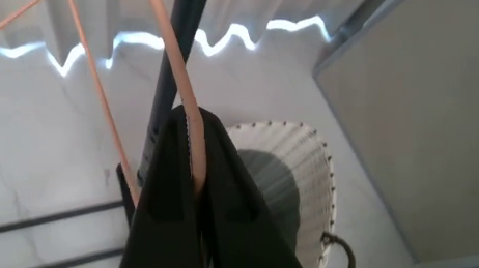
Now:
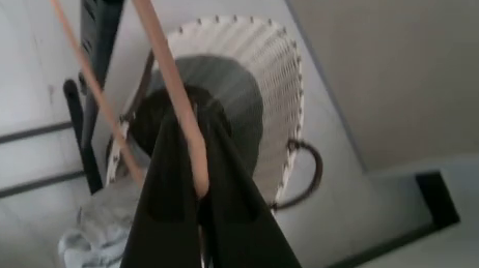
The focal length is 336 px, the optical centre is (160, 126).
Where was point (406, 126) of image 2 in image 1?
[455, 218]
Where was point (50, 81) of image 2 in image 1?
[106, 166]
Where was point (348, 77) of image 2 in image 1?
[388, 164]
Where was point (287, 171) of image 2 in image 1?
[322, 265]
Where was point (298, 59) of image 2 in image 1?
[328, 158]
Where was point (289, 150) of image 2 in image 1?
[324, 244]
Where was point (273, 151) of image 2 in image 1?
[309, 241]
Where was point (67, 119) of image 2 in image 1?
[119, 198]
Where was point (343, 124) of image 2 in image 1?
[388, 211]
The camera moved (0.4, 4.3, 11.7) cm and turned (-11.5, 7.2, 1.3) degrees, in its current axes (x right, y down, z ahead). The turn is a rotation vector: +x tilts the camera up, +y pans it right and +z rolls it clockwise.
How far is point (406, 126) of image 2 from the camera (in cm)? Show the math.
Match in image 1: (455, 218)
Lens distortion: too large to triangulate
Depth ~ 100.7 cm
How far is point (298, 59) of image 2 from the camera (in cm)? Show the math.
Match in image 1: (328, 158)
Lens distortion: small
Without the rotation = (328, 158) rotated by (11.5, -7.2, -1.3) degrees = (278, 87)
Parallax in y = 87 - 59 = 28 px
Pixels from centre = 87 - 126 = -39 px
Depth = (focal length * move down - pixels from centre * move ahead) / parallax = (336 * 4.3 - (-39) * 11.7) / 28 = (1444.8 - (-456.3)) / 28 = 1901.1 / 28 = 67.9 cm
